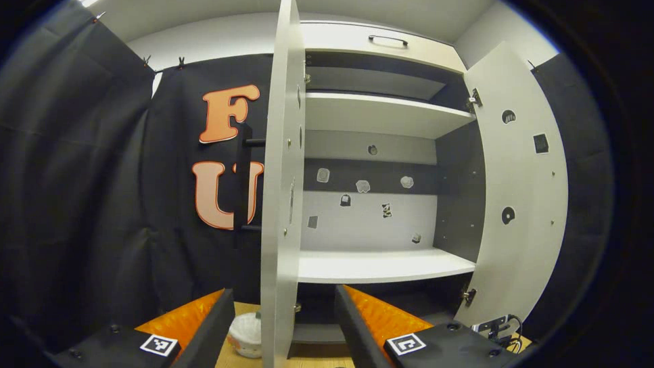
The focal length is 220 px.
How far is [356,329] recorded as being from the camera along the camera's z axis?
92 millimetres

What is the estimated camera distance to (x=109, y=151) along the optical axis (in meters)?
0.520

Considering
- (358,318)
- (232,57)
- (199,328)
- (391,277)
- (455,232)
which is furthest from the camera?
(232,57)

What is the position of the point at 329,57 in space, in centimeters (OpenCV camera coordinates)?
(2.6, -40.5, 51.7)

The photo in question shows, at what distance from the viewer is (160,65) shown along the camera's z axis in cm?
81.0

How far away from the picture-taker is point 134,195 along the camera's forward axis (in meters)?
0.669

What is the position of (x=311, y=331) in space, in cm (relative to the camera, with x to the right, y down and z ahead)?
(-1.8, 44.2, 45.3)

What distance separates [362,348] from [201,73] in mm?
1244

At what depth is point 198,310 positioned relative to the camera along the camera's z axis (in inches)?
3.66

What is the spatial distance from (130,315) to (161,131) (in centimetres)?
102.8

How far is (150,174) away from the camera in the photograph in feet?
2.404

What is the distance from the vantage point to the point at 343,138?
2.468 ft

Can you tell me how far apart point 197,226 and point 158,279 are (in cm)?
39.2

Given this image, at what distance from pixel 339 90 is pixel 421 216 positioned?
59.6cm

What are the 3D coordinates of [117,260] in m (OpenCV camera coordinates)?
(-0.848, 0.363, 0.522)

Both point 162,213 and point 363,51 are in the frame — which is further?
point 162,213

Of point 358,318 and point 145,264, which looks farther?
point 145,264

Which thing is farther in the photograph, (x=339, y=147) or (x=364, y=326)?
(x=339, y=147)

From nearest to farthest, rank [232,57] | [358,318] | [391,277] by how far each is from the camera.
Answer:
[358,318] < [391,277] < [232,57]

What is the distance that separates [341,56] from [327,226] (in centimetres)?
60.7

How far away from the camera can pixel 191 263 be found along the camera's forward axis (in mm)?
795

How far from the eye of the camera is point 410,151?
2.547 ft

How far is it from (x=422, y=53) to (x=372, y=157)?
1.484 ft
